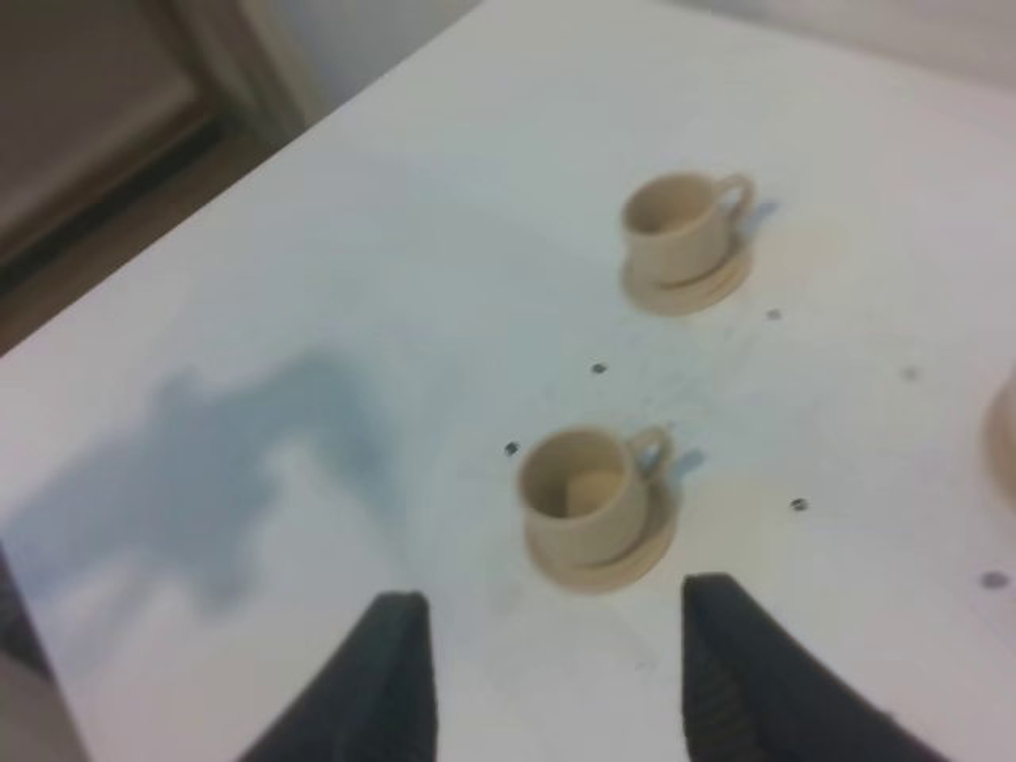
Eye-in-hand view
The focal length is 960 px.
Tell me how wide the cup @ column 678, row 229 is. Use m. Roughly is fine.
0.06 m
